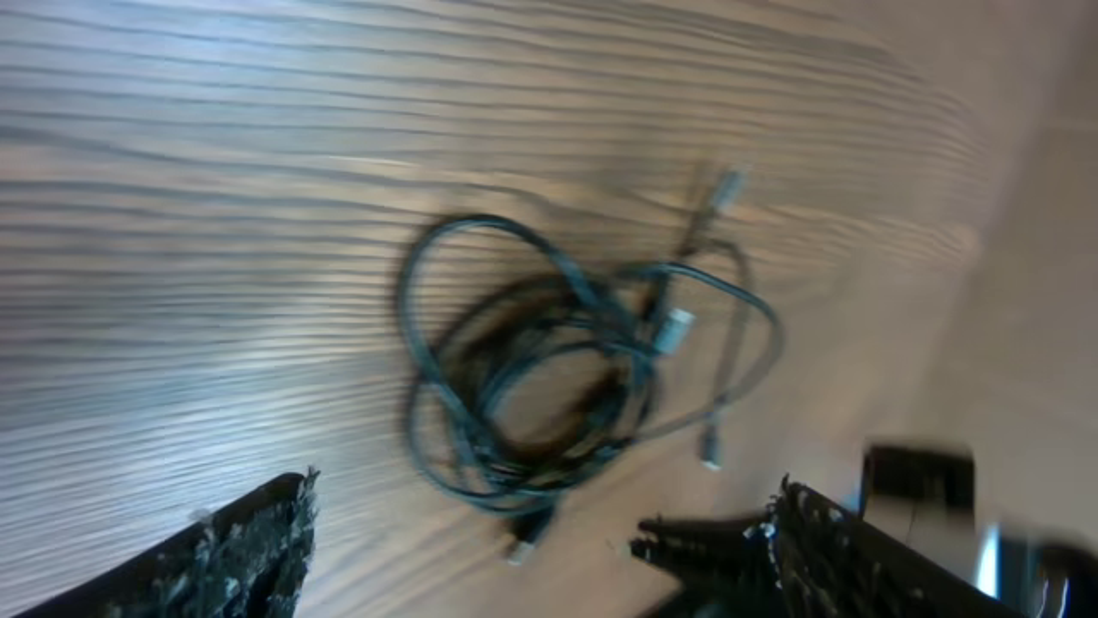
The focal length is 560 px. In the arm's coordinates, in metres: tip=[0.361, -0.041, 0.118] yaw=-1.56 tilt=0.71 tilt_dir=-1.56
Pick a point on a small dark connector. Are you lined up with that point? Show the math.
Small dark connector: at (532, 524)
Spot straight below the gripper: (293, 278)
Offset right in the picture ~ 0.101 m
Offset up in the picture ~ -0.184 m
Picture right, in the arm's axes = (cos(yaw), sin(yaw)) = (cos(-1.56), sin(-1.56)) = (0.011, -1.000)
Picture up, in the arm's axes = (-sin(yaw), cos(yaw)) = (1.000, 0.011)
Move = offset right * picture right + offset up * picture up = 0.101 * (0.011, -1.000) + (-0.184) * (1.000, 0.011) = (-0.183, -0.103) m
Goal = tip + move = (0.361, -0.041) + (-0.183, -0.103) = (0.178, -0.144) m
Length of the move = sqrt((-0.183)**2 + (-0.103)**2) = 0.210 m
Lined up (within 0.02 m)? 0.210 >= 0.02, so no
